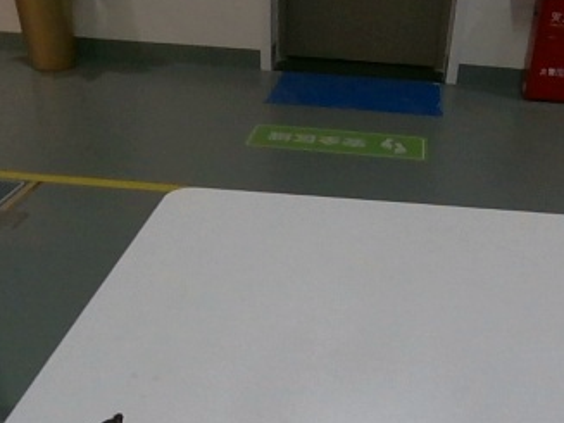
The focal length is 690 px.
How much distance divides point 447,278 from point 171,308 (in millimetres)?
235

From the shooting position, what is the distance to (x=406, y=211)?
72.1 cm

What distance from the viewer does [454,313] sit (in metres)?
0.54

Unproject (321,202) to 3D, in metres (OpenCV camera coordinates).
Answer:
(0.043, -0.008, 0.741)

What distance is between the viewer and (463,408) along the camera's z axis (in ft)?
1.41

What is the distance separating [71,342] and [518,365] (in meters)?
0.33

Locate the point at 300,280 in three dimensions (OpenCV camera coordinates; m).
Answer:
(0.017, 0.059, 0.590)

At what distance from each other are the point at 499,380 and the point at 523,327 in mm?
79

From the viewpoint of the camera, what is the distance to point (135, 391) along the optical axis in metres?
0.46

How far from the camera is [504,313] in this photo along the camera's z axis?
539 millimetres

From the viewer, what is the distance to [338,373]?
1.540ft

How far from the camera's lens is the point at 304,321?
20.97 inches

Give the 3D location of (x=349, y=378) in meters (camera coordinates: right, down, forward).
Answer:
(0.046, 0.115, 0.463)

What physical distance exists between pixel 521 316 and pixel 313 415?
207 mm

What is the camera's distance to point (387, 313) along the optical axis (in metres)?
0.54

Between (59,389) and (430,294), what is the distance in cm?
29.7

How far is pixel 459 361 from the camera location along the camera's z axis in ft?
1.57
